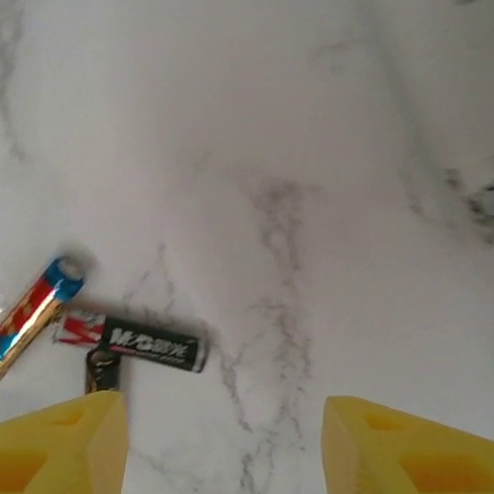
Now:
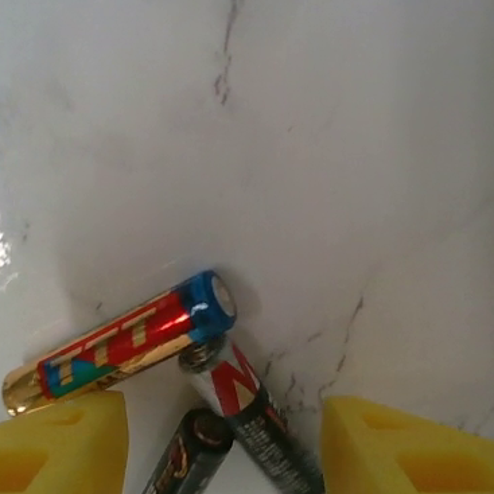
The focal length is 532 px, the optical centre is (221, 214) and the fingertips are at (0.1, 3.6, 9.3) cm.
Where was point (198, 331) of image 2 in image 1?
[61, 295]
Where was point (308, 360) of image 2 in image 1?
[149, 292]
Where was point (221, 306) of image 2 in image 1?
[70, 277]
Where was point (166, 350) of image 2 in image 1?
[45, 316]
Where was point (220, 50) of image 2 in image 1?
[6, 131]
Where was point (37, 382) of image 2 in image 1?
out of view
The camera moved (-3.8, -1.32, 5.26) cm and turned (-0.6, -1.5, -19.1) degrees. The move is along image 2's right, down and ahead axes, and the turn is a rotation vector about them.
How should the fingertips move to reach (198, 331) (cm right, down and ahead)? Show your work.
Match in image 1: (61, 295)
Lens distortion: small
With the camera's turn undone = (61, 295) rotated by (0.6, 1.5, 19.1) degrees = (59, 235)
Parallax in x = 59 - 198 = -139 px
Pixels from centre = 59 - 221 = -162 px
Depth = (focal length * move right - pixels from centre * move ahead) / parallax = (532 * (-3.8) - (-162) * 5.26) / (-139) = (-2021.6 - (-852.12)) / (-139) = -1169.48 / (-139) = 8.4 cm
Right of the camera = (x - centre x) * depth / focal length = (198 - 221) * 8.4 / 532 = -0.4 cm
Down from the camera = (y - centre y) * depth / focal length = (331 - 214) * 8.4 / 532 = 1.8 cm
From the fingertips = (right, down, depth) - fingertips = (-0.4, 1.8, 8.4) - (0.1, 3.6, 9.3) = (-0.5, -1.8, -0.9) cm
Between the fingers? no
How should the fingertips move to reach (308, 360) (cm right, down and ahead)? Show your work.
Match in image 1: (149, 292)
Lens distortion: small
With the camera's turn undone = (149, 292) rotated by (0.6, 1.5, 19.1) degrees = (142, 261)
Parallax in x = 142 - 308 = -166 px
Pixels from centre = 142 - 221 = -79 px
Depth = (focal length * move right - pixels from centre * move ahead) / parallax = (532 * (-3.8) - (-79) * 5.26) / (-166) = (-2021.6 - (-415.54)) / (-166) = -1606.06 / (-166) = 9.7 cm
Right of the camera = (x - centre x) * depth / focal length = (308 - 221) * 9.7 / 532 = 1.6 cm
Down from the camera = (y - centre y) * depth / focal length = (360 - 214) * 9.7 / 532 = 2.7 cm
From the fingertips = (right, down, depth) - fingertips = (1.6, 2.7, 9.7) - (0.1, 3.6, 9.3) = (1.5, -0.9, 0.4) cm
Between the fingers? maybe
